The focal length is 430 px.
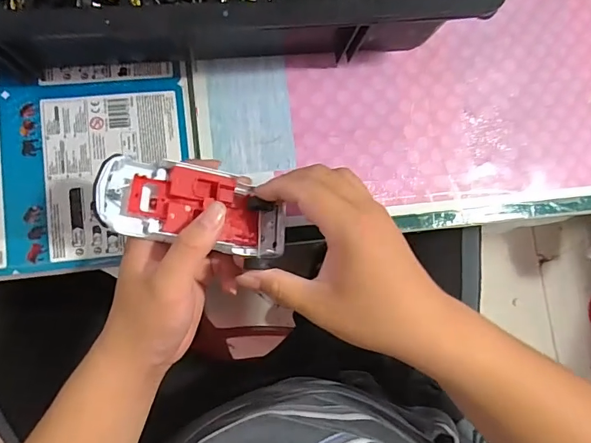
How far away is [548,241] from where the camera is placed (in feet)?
3.900

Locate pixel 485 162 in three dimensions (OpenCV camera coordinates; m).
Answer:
(0.171, -0.053, 0.396)

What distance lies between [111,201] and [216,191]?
0.068 meters

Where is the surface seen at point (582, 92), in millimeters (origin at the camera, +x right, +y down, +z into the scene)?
(268, -121, 413)

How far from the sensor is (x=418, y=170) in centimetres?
38.6

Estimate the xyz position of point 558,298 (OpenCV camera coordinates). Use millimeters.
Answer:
(679, 199, 1139)

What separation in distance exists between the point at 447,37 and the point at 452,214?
0.535ft

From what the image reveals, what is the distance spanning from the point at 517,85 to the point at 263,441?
0.375 meters

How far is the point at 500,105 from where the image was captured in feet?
1.317

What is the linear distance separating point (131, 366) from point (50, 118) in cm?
21.5

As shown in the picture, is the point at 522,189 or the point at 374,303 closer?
the point at 374,303

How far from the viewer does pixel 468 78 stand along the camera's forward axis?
1.306 feet

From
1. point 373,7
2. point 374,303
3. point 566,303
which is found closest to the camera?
point 374,303

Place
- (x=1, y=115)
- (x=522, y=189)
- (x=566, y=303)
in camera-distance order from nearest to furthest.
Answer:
(x=1, y=115) → (x=522, y=189) → (x=566, y=303)

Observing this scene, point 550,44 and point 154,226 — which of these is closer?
point 154,226

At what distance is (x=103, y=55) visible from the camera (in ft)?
1.128

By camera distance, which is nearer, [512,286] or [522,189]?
[522,189]

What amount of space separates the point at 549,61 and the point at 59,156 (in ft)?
1.452

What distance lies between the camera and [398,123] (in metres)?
0.388

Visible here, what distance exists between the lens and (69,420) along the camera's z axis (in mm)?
278

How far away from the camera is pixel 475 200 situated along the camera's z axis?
39.2 cm

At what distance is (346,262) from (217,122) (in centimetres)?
18.1

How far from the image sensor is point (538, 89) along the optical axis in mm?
404
